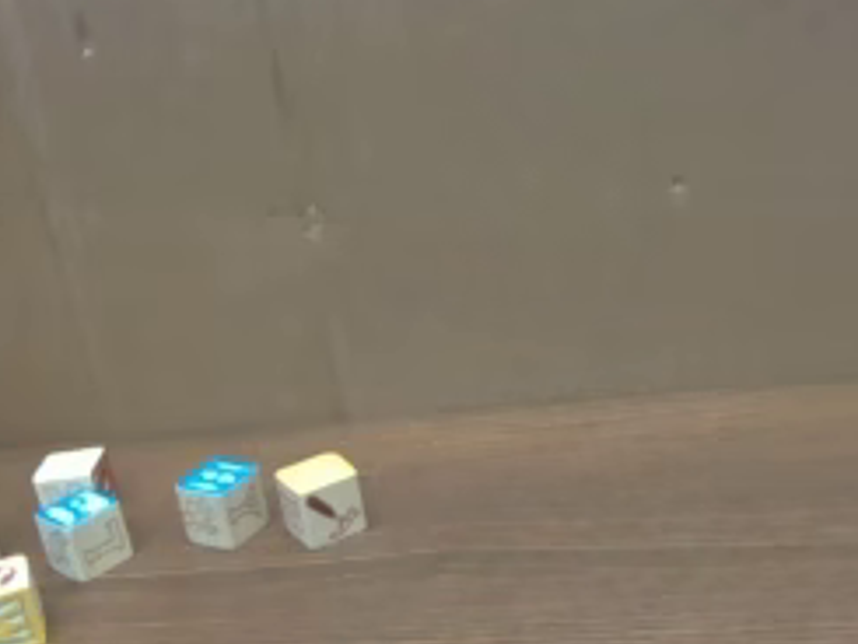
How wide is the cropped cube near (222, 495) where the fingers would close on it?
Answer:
41 mm.
